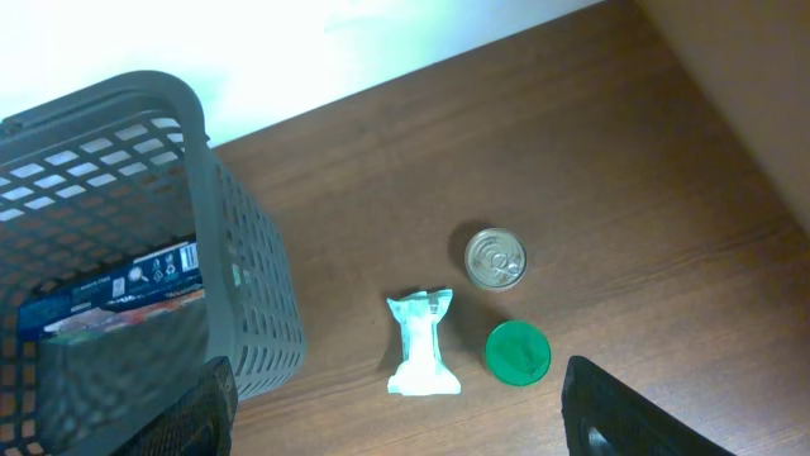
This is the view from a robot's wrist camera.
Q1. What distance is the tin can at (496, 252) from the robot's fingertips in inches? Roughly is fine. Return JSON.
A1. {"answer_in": 17}

